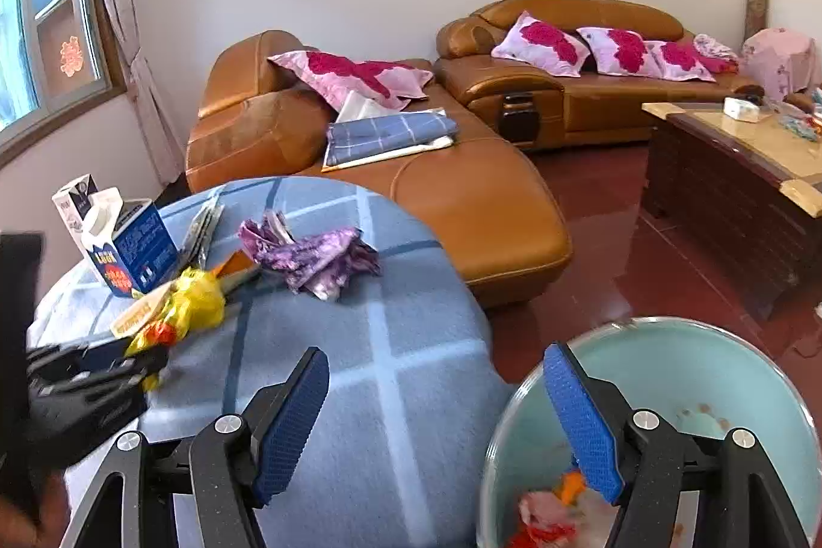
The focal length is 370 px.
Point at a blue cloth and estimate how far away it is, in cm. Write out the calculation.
Pixel: (354, 140)
Opposite edges: (327, 146), (446, 117)
Size in pixels = √((446 - 327)² + (146 - 117)²) = 122 px
Physical size ≈ 36.6 cm
Distance = focal length · physical size / size in pixels = 370 · 36.6 / 122 = 111.0 cm
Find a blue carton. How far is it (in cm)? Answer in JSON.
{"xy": [127, 240], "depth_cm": 27.0}
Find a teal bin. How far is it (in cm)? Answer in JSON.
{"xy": [708, 381], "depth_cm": 20.9}
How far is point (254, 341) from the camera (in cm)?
23.5
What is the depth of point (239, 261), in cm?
27.1
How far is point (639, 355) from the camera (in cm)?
22.3
